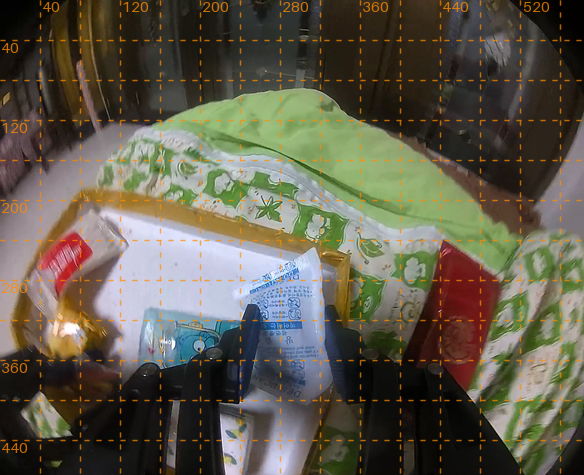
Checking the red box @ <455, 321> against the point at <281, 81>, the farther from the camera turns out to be the point at <281, 81>.
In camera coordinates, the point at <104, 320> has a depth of fourteen centimetres.
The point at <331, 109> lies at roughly twenty-seven centimetres from the camera.
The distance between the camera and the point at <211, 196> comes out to twenty centimetres.
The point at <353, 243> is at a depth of eighteen centimetres.
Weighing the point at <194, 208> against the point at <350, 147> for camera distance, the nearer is the point at <194, 208>.
